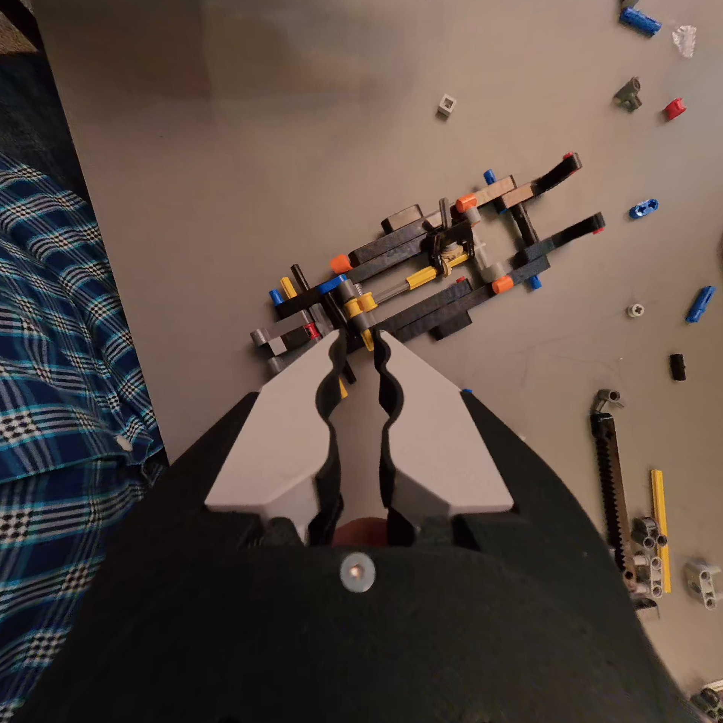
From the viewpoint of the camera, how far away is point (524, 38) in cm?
18.3

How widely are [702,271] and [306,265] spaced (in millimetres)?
243

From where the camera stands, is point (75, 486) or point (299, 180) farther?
point (299, 180)

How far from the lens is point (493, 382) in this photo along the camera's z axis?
179 millimetres

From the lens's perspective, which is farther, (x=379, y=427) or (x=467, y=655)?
(x=379, y=427)

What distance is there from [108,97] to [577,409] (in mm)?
318

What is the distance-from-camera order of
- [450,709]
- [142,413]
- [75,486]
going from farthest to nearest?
[142,413]
[75,486]
[450,709]

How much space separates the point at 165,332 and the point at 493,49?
0.828 ft

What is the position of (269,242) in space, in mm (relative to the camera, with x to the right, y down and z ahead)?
(-52, -67, 171)

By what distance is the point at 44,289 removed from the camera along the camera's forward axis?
149 millimetres

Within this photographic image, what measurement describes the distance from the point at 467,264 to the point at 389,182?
0.07 meters

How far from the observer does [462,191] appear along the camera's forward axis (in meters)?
0.18

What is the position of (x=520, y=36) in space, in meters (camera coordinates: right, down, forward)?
(0.096, -0.195, 0.182)

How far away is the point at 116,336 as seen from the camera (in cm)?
16.8

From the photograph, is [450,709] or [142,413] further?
[142,413]

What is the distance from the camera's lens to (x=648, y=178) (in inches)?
7.37

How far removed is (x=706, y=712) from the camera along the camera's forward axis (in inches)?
6.97

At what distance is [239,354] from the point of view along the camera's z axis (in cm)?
16.9

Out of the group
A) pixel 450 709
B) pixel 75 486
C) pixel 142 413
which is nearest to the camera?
pixel 450 709

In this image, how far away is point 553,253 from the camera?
0.18 meters

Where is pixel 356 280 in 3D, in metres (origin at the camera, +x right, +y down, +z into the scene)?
(-0.003, -0.044, 0.165)

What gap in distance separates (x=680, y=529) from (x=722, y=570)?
0.118 feet

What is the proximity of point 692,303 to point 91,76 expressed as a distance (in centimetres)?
37.1
